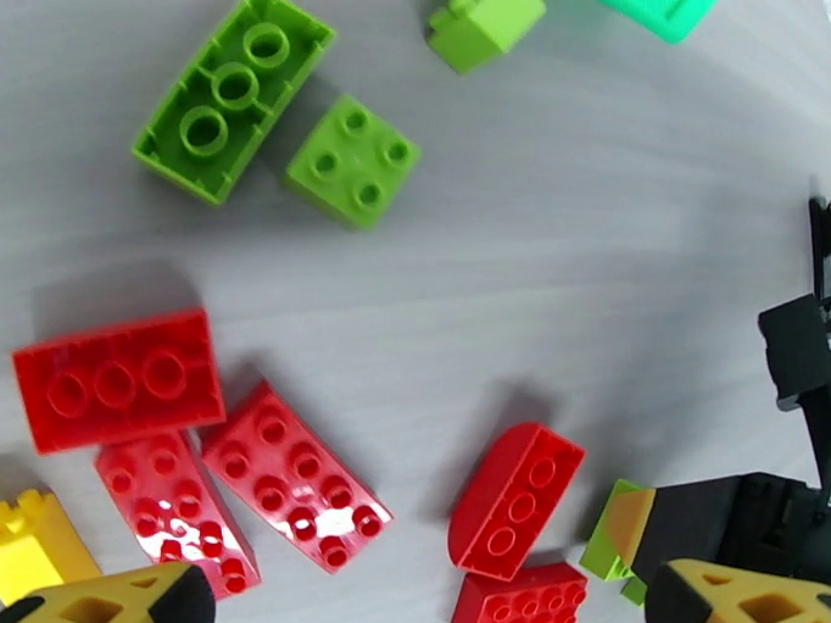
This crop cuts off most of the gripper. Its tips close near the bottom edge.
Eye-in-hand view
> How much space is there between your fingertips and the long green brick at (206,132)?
13.4 cm
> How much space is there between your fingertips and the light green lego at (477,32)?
16.8 cm
